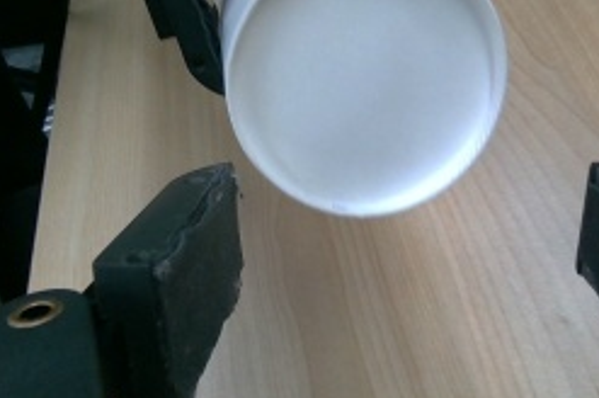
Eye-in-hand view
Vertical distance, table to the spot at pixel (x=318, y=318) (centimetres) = 0.0
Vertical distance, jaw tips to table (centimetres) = 9.3
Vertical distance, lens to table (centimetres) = 18.9
